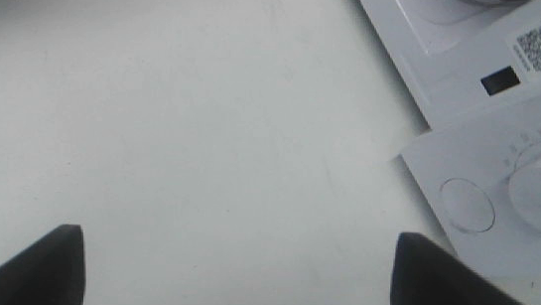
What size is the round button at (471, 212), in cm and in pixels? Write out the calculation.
Real size ≈ 3.4 cm
Edges: (455, 179), (481, 232)
Size in the image = √((481 - 455)² + (232 - 179)²) = 59 px
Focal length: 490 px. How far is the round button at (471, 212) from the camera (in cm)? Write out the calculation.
Distance = focal length · real size / size in the image = 490 · 3.4 / 59 = 28.2 cm
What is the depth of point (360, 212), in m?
0.32
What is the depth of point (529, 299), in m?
0.35
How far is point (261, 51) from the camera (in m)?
0.33
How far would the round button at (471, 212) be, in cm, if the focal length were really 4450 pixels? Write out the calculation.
Distance = focal length · real size / size in the image = 4450 · 3.4 / 59 = 256.4 cm
